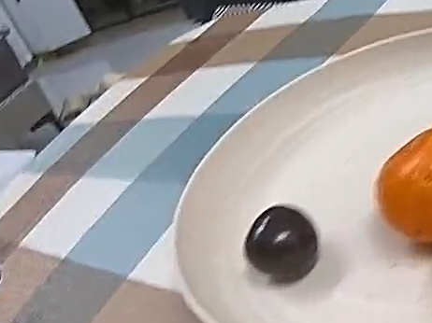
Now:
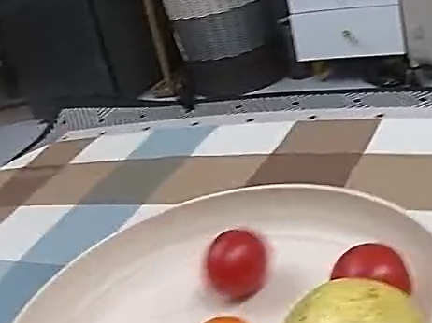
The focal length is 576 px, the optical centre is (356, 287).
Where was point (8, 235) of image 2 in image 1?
[187, 95]
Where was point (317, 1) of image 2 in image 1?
out of view
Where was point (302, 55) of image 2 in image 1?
out of view
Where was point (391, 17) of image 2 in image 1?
out of view
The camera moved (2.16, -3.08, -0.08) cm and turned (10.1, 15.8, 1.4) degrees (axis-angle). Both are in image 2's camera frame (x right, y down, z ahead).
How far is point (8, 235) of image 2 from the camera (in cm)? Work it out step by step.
Match in image 1: (187, 95)
Lens distortion: too large to triangulate
Estimated depth ≈ 35.3 cm
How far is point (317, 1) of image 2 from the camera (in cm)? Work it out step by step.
Match in image 1: out of view, so can't triangulate
Estimated depth ≈ 155.5 cm
